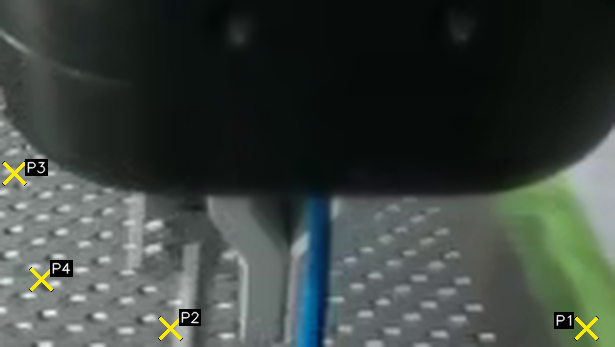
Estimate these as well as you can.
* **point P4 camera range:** 16 inches
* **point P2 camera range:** 16 inches
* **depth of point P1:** 17 inches
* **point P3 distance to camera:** 19 inches
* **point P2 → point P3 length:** 5 inches
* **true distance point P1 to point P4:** 9 inches
